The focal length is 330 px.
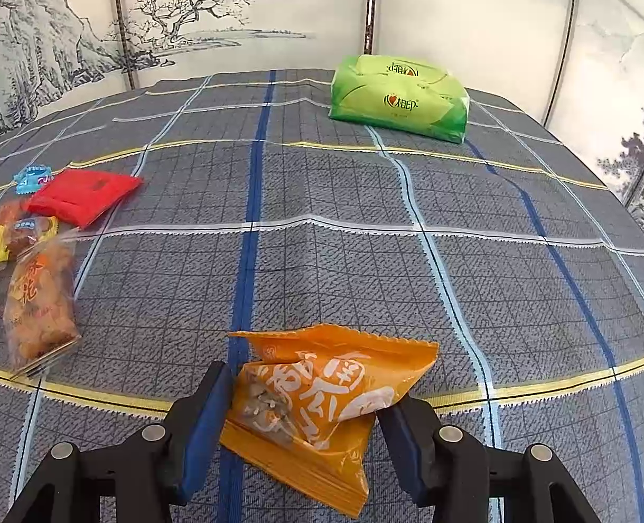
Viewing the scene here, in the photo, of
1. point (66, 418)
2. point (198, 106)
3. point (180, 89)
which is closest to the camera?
point (66, 418)

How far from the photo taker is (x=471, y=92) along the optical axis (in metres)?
0.475

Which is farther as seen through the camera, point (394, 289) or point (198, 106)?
point (198, 106)

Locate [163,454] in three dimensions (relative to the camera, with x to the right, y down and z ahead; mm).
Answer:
(-38, 46, 62)

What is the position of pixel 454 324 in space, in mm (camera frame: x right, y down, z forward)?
(65, 29, 146)

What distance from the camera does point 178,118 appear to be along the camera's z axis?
31.6 cm

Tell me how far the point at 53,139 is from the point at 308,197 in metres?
0.410

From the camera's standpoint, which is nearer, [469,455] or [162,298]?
[469,455]

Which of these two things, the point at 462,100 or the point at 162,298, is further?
the point at 462,100

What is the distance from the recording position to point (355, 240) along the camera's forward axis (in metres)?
0.182

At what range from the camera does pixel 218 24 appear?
48.4cm

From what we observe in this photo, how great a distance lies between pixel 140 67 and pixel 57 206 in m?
0.533

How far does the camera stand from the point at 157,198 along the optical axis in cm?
20.6

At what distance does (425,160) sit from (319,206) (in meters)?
0.117

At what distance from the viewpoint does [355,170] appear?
0.235m

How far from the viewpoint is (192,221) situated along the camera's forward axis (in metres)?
0.189

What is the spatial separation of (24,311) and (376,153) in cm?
26.9

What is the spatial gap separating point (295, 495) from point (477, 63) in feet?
2.536

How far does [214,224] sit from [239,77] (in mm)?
372

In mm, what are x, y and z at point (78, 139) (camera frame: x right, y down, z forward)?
(-301, -163, 303)

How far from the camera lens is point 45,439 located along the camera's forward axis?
0.088m

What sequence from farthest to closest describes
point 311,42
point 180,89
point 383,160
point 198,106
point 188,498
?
point 311,42 > point 180,89 > point 198,106 > point 383,160 > point 188,498

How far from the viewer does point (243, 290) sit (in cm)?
15.4
